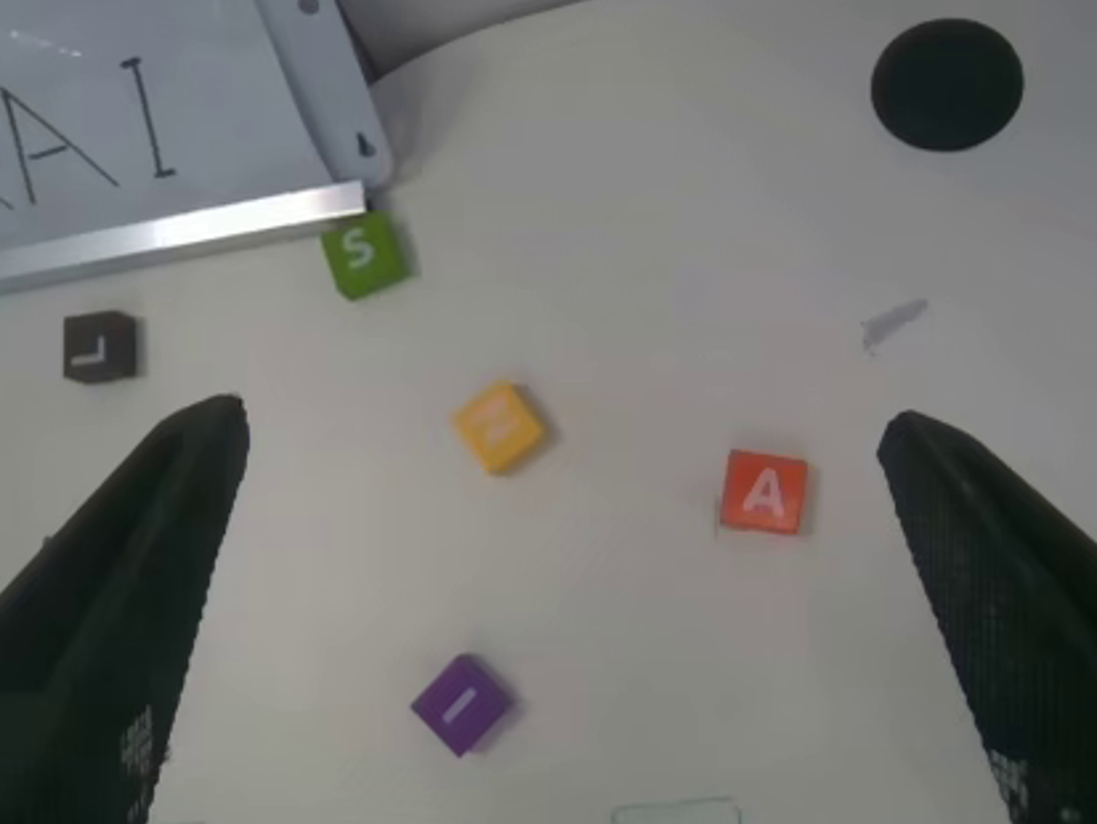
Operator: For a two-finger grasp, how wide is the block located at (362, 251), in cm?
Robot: 3.2 centimetres
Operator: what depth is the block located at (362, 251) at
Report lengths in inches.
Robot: 15.0 inches
